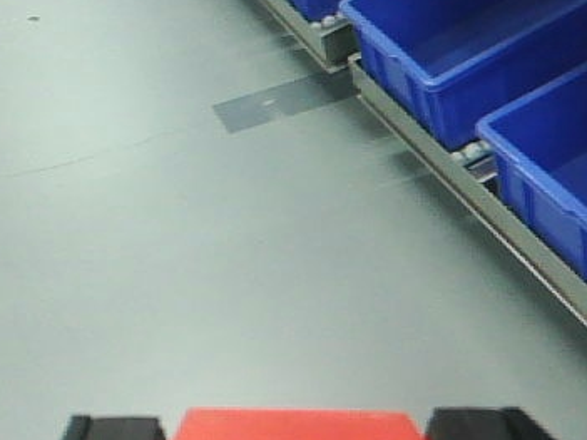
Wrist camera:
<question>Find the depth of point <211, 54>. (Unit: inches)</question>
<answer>84.5</answer>
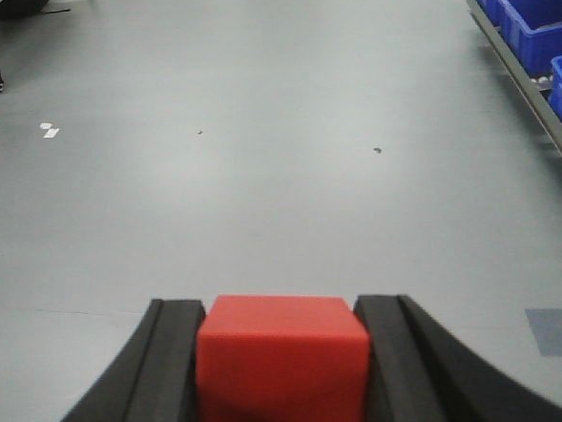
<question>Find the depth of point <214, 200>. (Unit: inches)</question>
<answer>63.8</answer>
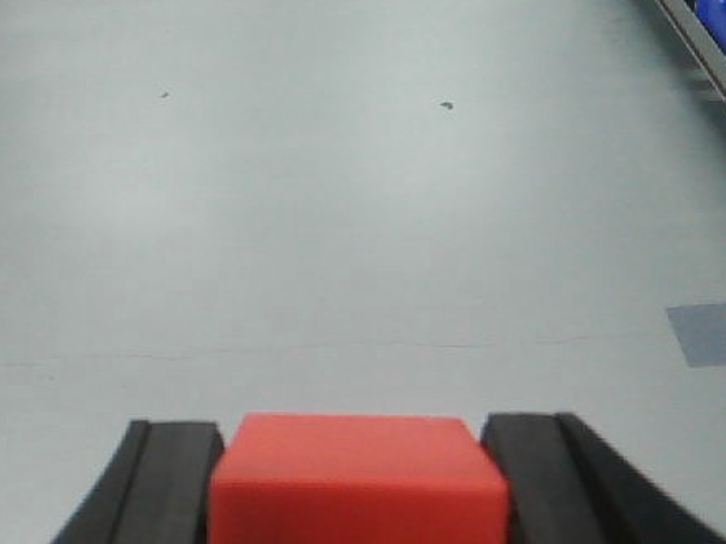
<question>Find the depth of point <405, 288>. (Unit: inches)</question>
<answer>42.2</answer>
